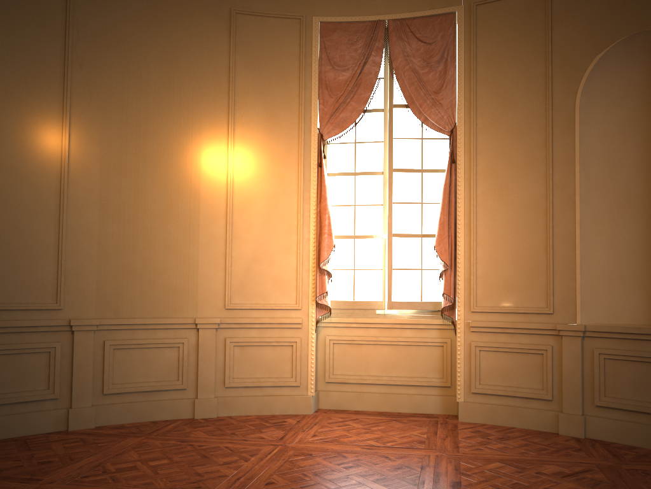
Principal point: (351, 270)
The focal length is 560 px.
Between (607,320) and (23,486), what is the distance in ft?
14.2

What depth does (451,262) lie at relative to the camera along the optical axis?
5050 mm

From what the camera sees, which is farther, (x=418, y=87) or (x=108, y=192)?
(x=418, y=87)

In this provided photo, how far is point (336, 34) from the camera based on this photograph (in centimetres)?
537

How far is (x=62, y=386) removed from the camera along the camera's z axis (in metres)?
4.55

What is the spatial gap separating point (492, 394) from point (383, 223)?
1.87 metres

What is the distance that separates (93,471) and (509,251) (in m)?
3.57

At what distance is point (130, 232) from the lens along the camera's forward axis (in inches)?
192

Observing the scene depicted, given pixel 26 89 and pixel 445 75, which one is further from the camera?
pixel 445 75

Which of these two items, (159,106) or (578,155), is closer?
(578,155)

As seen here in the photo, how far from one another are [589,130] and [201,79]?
345 cm

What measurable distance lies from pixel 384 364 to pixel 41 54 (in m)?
3.95

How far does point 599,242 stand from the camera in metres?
4.70

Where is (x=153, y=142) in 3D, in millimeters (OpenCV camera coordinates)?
(-1755, -1135, 4998)

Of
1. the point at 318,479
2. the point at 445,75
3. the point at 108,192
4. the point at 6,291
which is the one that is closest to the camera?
the point at 318,479

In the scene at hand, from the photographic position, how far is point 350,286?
5.51m

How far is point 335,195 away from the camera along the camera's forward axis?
5581mm

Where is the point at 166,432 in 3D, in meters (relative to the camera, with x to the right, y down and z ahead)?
(-1.48, 1.29, 4.51)

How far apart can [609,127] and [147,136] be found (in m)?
3.98

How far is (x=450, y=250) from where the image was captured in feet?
16.6

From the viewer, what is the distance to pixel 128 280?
191 inches

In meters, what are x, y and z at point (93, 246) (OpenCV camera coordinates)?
(-2.16, -0.20, 4.72)

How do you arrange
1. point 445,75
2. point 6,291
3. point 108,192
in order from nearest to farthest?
point 6,291 < point 108,192 < point 445,75
